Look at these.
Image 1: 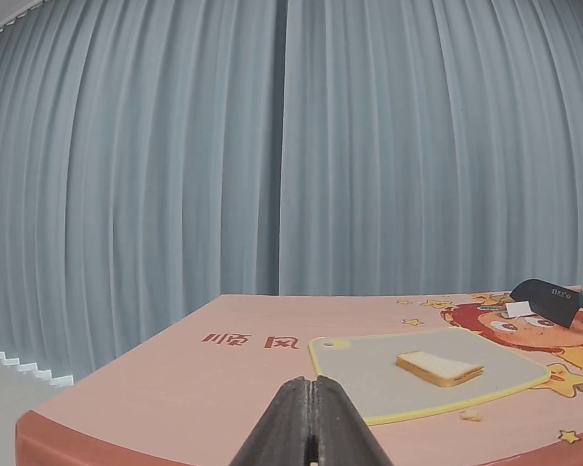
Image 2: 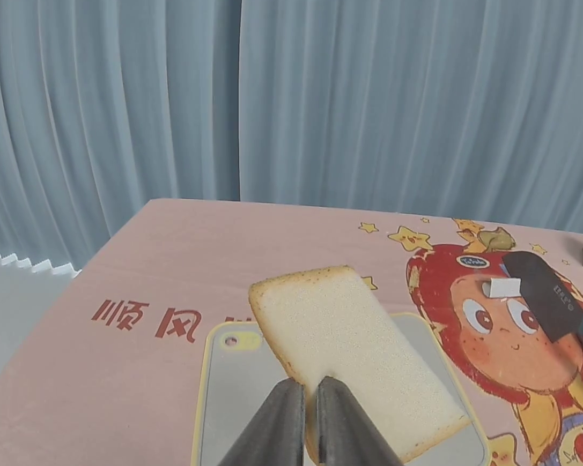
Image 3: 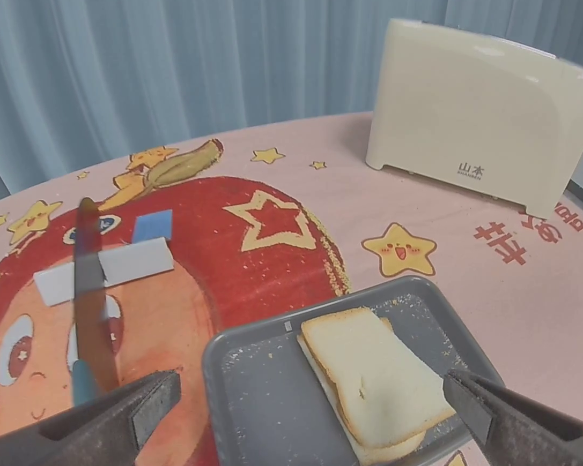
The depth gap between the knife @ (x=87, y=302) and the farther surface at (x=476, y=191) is 5.6 inches.
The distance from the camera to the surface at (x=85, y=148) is 30.3 inches.
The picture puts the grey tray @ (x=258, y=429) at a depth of 4.9 inches.
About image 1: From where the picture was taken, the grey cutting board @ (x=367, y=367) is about 11.7 inches away.
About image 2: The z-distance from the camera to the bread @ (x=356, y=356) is 3.4 inches.
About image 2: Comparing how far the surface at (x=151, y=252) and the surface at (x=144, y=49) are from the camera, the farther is the surface at (x=144, y=49).
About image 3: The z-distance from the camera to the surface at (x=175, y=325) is 7.0 inches.
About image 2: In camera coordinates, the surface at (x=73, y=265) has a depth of 55.9 inches.
